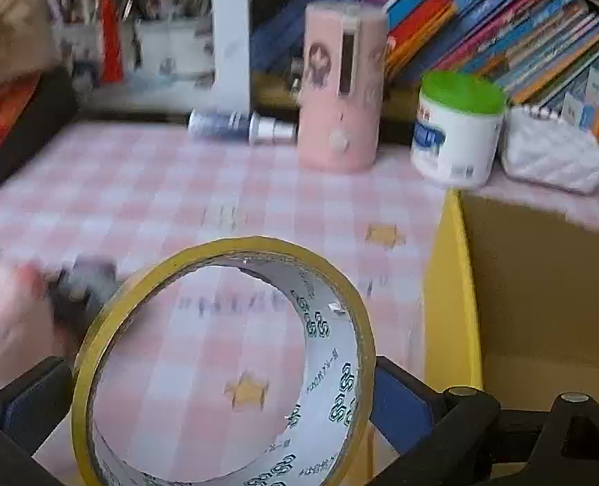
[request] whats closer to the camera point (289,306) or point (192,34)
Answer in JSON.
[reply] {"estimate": "point (289,306)"}
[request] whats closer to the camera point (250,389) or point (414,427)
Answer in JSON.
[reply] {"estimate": "point (414,427)"}
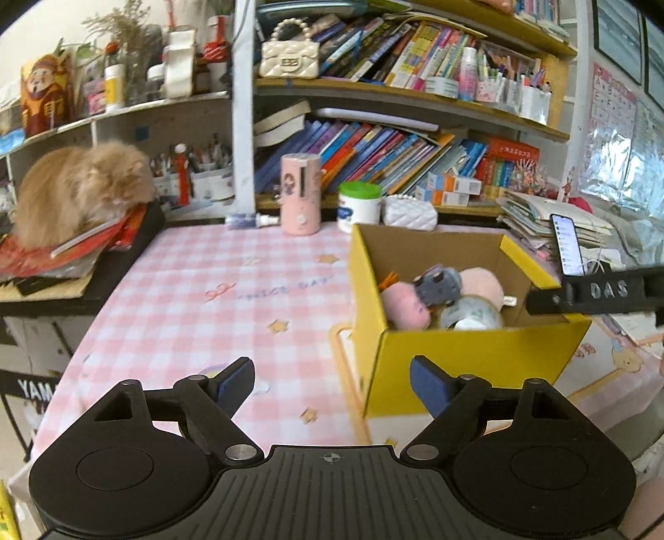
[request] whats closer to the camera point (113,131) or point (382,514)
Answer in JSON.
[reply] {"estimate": "point (382,514)"}
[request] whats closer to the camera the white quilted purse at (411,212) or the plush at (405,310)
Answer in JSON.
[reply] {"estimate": "plush"}
